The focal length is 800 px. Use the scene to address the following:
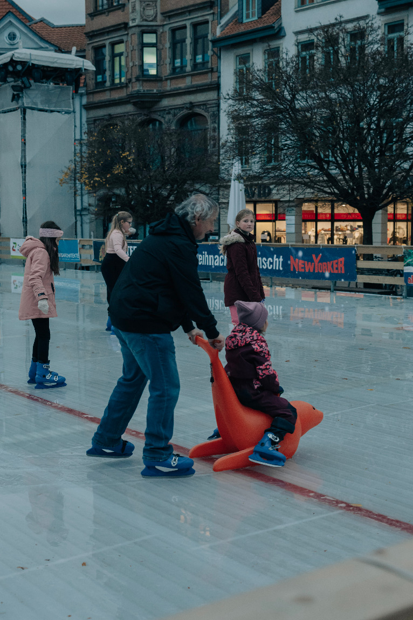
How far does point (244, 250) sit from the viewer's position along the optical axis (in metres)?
7.07

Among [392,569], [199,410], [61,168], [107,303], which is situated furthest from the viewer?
[61,168]

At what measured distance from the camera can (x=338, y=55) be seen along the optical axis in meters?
23.9

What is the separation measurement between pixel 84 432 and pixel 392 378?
12.6 feet

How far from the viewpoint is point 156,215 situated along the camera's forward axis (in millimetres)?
32822

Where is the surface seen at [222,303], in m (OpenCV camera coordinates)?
(0.33, -0.13, 16.59)

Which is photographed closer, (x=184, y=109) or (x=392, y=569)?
(x=392, y=569)

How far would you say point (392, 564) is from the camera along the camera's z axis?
1.54 meters

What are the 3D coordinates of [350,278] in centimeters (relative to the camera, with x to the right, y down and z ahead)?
(352, -77, 1960)

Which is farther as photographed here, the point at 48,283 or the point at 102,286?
the point at 102,286

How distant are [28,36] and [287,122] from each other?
3169 centimetres

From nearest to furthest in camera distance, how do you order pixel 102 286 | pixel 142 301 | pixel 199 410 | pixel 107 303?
pixel 142 301
pixel 199 410
pixel 107 303
pixel 102 286

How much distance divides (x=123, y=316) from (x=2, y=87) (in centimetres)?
2672

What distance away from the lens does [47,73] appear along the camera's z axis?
29.3 metres

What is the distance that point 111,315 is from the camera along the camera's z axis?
17.1ft

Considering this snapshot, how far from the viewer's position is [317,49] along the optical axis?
25.4 metres

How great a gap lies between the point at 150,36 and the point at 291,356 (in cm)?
3561

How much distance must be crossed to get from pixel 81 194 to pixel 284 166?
52.7 feet

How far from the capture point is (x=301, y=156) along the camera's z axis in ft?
80.3

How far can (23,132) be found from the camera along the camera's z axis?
2933 cm

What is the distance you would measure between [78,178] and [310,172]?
41.5 ft

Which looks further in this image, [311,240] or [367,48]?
[311,240]

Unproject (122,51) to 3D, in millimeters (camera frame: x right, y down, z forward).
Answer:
(-4590, -14165, 44042)
